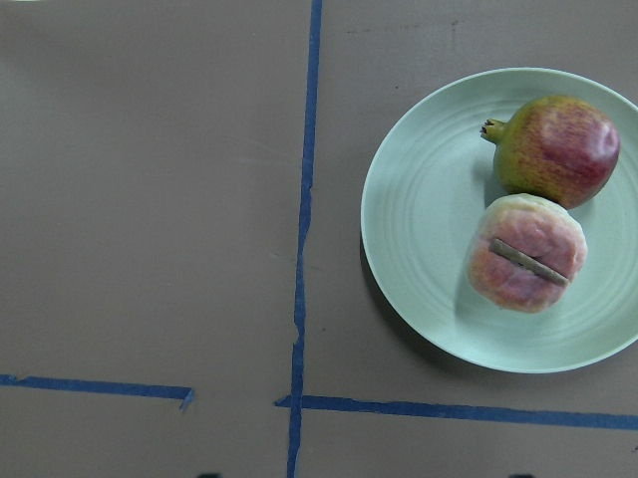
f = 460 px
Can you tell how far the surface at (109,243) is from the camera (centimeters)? approximately 43.8 cm
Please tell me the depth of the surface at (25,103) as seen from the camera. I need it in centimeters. approximately 49.1 cm
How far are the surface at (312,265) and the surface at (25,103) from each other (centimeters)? approximately 36.5 cm
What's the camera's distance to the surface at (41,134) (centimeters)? approximately 47.9 cm
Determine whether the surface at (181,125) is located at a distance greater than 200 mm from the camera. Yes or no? yes
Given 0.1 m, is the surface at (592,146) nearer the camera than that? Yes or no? no
